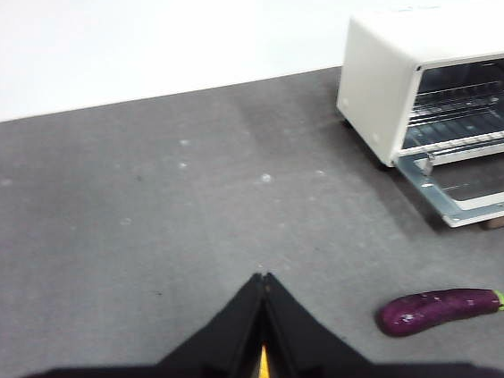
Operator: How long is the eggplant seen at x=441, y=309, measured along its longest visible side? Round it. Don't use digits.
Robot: Six inches
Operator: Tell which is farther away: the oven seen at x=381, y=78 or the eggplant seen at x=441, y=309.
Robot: The oven
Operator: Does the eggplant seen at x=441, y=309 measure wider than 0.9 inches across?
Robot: Yes
